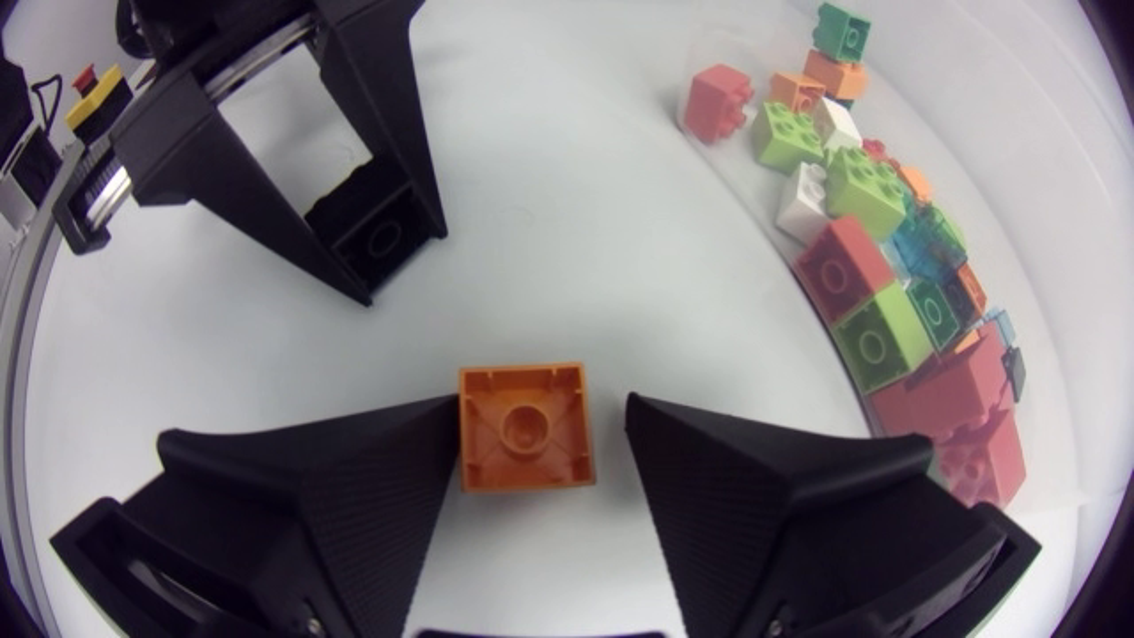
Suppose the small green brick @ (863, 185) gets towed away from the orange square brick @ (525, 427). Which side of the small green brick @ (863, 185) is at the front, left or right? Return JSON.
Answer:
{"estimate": "right"}
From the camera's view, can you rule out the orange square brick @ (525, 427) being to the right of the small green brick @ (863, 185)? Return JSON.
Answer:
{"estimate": "yes"}
